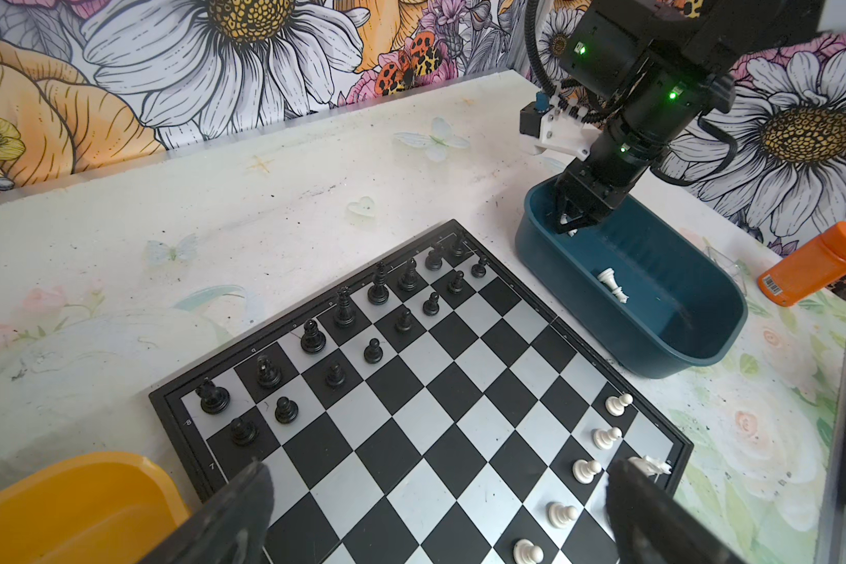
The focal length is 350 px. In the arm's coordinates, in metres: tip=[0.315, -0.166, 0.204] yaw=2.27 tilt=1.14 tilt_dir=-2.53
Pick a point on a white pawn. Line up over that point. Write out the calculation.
White pawn: pixel (586, 470)
Spot straight below the gripper: (390, 541)
Error right in the image ≈ 0.150 m
Error up in the image ≈ 0.044 m
Image right, in the arm's axes = (cos(yaw), sin(yaw)) = (cos(2.27), sin(2.27)) = (-0.644, 0.765)
Image up, in the arm's axes = (-sin(yaw), cos(yaw)) = (-0.765, -0.644)
Move = error right * image right + error up * image up = 0.150 * (-0.644, 0.765) + 0.044 * (-0.765, -0.644) = (-0.130, 0.086) m
Goal = tip + move = (0.315, -0.166) + (-0.130, 0.086) = (0.185, -0.080) m
Distance to move = sqrt((-0.130)^2 + 0.086^2) = 0.156 m
Lined up already (within 0.02 m)? 0.156 >= 0.02, so no
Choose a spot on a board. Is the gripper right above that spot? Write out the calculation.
Board: pixel (421, 461)
Spot straight below the gripper: (390, 541)
Error right in the image ≈ 0.019 m
Error up in the image ≈ 0.047 m
Image right, in the arm's axes = (cos(yaw), sin(yaw)) = (cos(2.27), sin(2.27)) = (-0.644, 0.765)
Image up, in the arm's axes = (-sin(yaw), cos(yaw)) = (-0.765, -0.644)
Move = error right * image right + error up * image up = 0.019 * (-0.644, 0.765) + 0.047 * (-0.765, -0.644) = (-0.048, -0.016) m
Goal = tip + move = (0.315, -0.166) + (-0.048, -0.016) = (0.267, -0.182) m
Distance to move = sqrt((-0.048)^2 + (-0.016)^2) = 0.051 m
Lined up (within 0.02 m)? 0.051 >= 0.02, so no
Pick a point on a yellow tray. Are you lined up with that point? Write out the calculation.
Yellow tray: pixel (68, 527)
Spot straight below the gripper: (390, 541)
Error right in the image ≈ -0.187 m
Error up in the image ≈ 0.006 m
Image right, in the arm's axes = (cos(yaw), sin(yaw)) = (cos(2.27), sin(2.27)) = (-0.644, 0.765)
Image up, in the arm's axes = (-sin(yaw), cos(yaw)) = (-0.765, -0.644)
Move = error right * image right + error up * image up = -0.187 * (-0.644, 0.765) + 0.006 * (-0.765, -0.644) = (0.116, -0.147) m
Goal = tip + move = (0.315, -0.166) + (0.116, -0.147) = (0.431, -0.313) m
Distance to move = sqrt(0.116^2 + (-0.147)^2) = 0.187 m
Lined up (within 0.02 m)? 0.187 >= 0.02, so no
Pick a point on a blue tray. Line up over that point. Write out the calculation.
Blue tray: pixel (675, 328)
Spot straight below the gripper: (390, 541)
Error right in the image ≈ 0.330 m
Error up in the image ≈ 0.202 m
Image right, in the arm's axes = (cos(yaw), sin(yaw)) = (cos(2.27), sin(2.27)) = (-0.644, 0.765)
Image up, in the arm's axes = (-sin(yaw), cos(yaw)) = (-0.765, -0.644)
Move = error right * image right + error up * image up = 0.330 * (-0.644, 0.765) + 0.202 * (-0.765, -0.644) = (-0.367, 0.122) m
Goal = tip + move = (0.315, -0.166) + (-0.367, 0.122) = (-0.052, -0.044) m
Distance to move = sqrt((-0.367)^2 + 0.122^2) = 0.387 m
Lined up already (within 0.02 m)? 0.387 >= 0.02, so no
